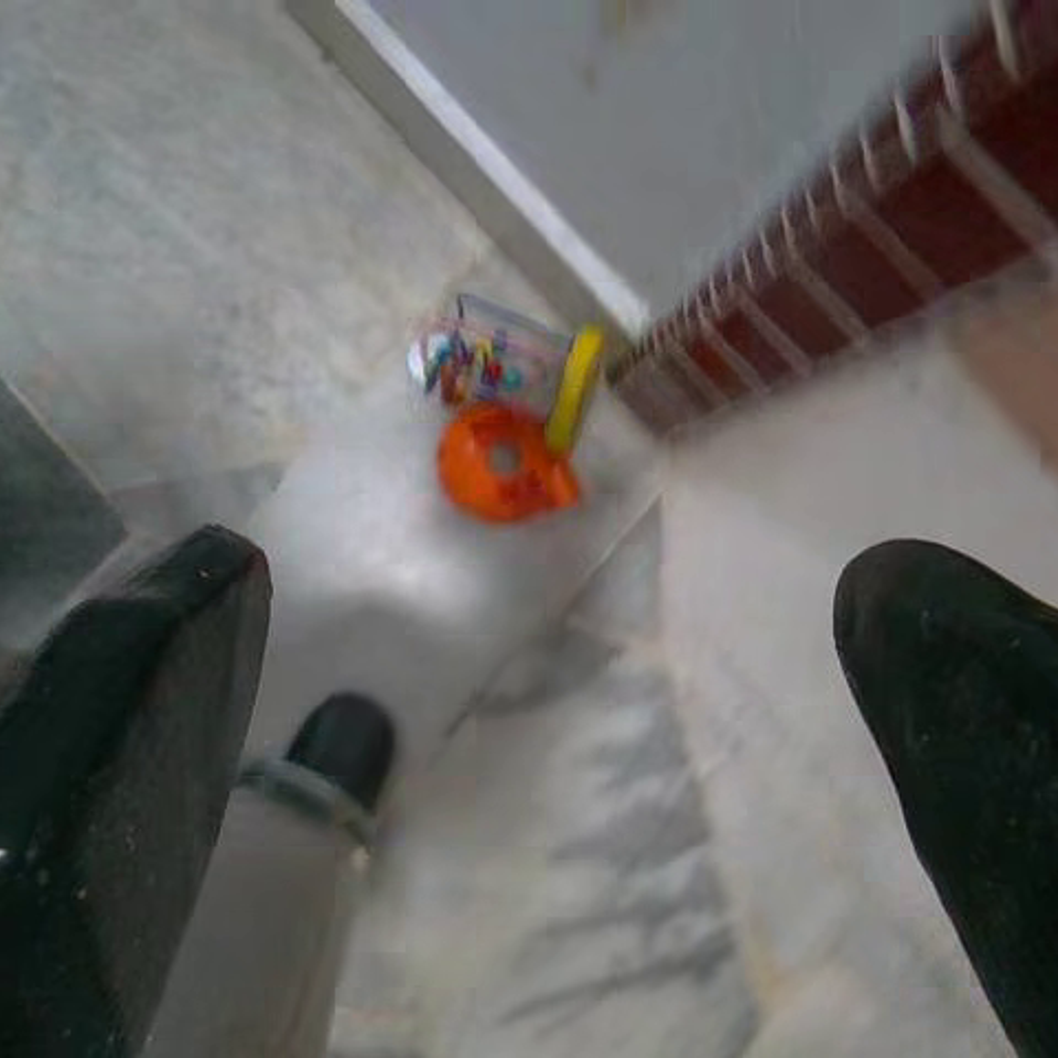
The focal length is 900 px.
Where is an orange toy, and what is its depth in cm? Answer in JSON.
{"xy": [499, 468], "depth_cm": 62.2}
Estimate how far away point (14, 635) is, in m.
0.621
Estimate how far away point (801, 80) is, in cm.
30.1
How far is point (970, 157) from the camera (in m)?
0.228
